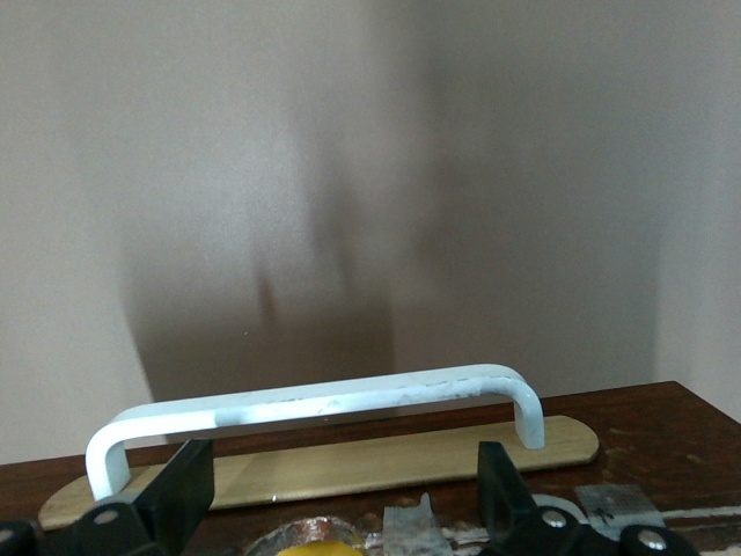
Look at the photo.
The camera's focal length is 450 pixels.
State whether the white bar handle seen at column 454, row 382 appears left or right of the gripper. right
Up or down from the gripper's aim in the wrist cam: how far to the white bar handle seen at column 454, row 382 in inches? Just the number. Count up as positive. +1
